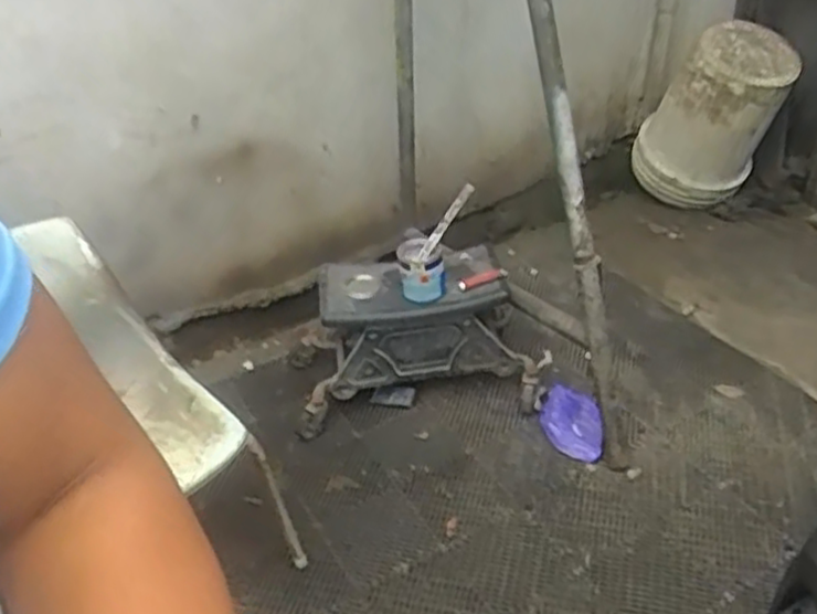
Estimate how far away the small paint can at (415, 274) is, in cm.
185.6
